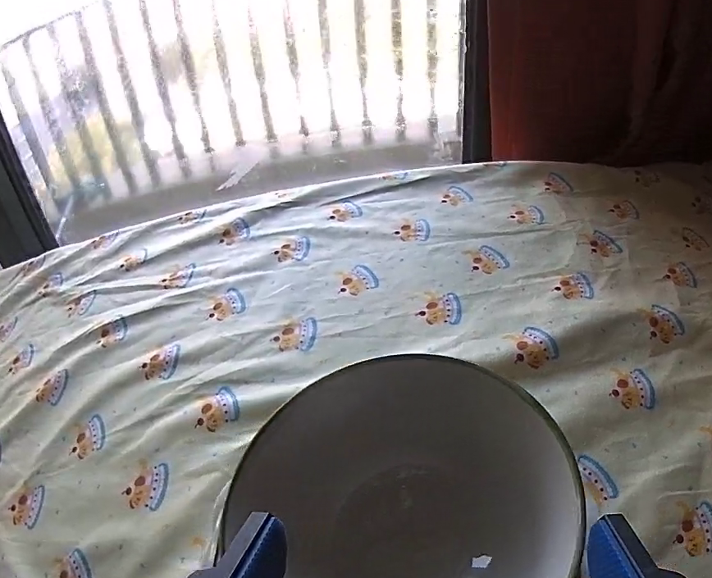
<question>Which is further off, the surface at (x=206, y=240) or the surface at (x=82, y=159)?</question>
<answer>The surface at (x=82, y=159).</answer>
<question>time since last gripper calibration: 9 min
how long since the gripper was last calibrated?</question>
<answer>9 min</answer>
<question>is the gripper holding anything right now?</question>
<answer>No, the jaws are wide open and don't appear to be gripping anything.</answer>
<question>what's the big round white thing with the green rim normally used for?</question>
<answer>It's a bowl, normally used for holding or serving food.</answer>
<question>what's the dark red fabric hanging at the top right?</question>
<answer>a curtain</answer>
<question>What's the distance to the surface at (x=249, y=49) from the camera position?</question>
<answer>66.1 cm.</answer>
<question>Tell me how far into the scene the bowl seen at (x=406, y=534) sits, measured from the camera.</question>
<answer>17.0 cm.</answer>
